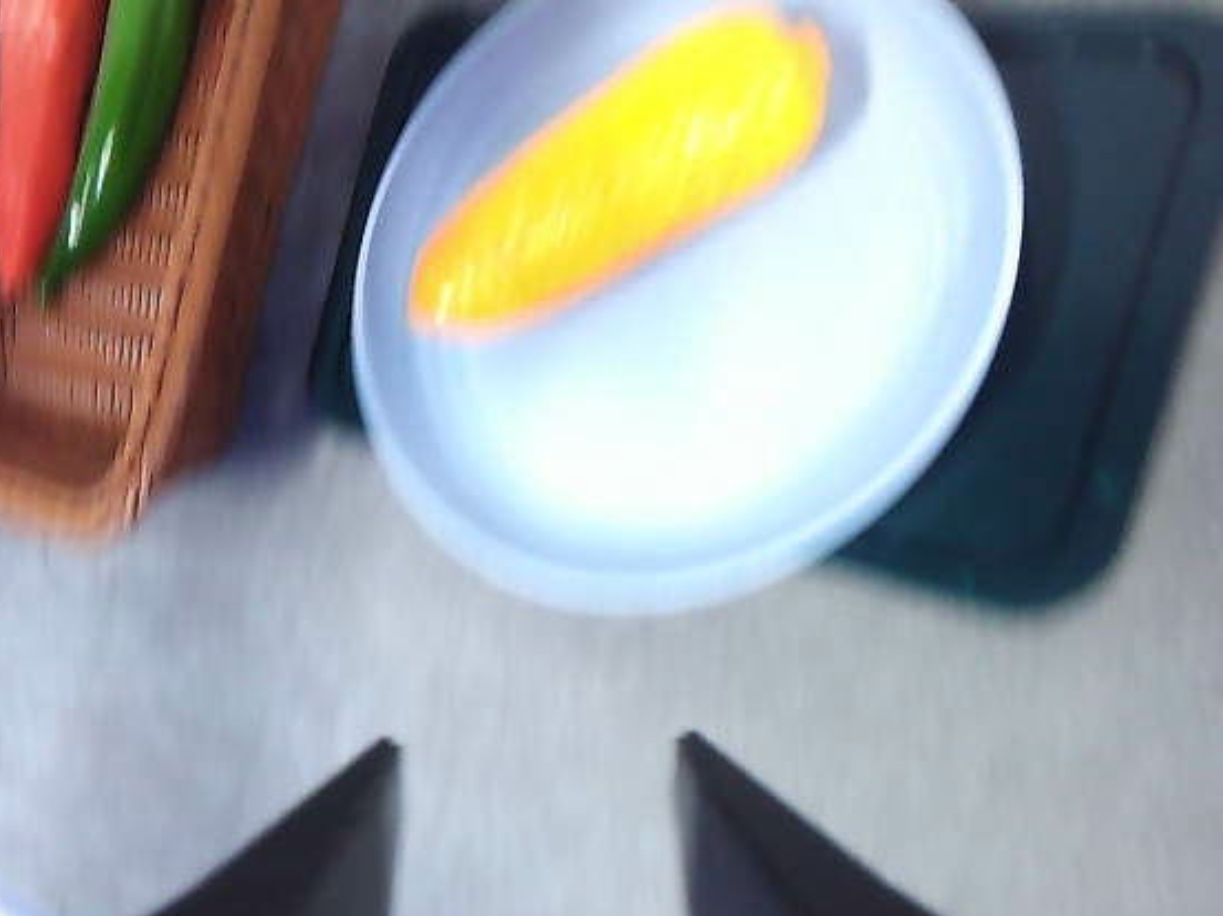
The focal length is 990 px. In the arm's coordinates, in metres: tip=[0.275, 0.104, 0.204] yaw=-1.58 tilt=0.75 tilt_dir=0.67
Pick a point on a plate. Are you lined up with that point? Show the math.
Plate: pixel (757, 423)
Where the gripper would land if lowered vertically: (857, 745)
Offset right in the image ≈ -0.022 m
Offset up in the image ≈ 0.091 m
Image right, in the arm's axes = (cos(yaw), sin(yaw)) = (cos(-1.58), sin(-1.58)) = (-0.009, -1.000)
Image up, in the arm's axes = (-sin(yaw), cos(yaw)) = (1.000, -0.009)
Move = offset right × image right + offset up × image up = -0.022 × (-0.009, -1.000) + 0.091 × (1.000, -0.009) = (0.091, 0.021) m
Goal = tip + move = (0.275, 0.104) + (0.091, 0.021) = (0.366, 0.125) m
Length of the move = √(0.091² + 0.021²) = 0.093 m
Lined up (within 0.02 m)? 0.093 ≥ 0.02, so no
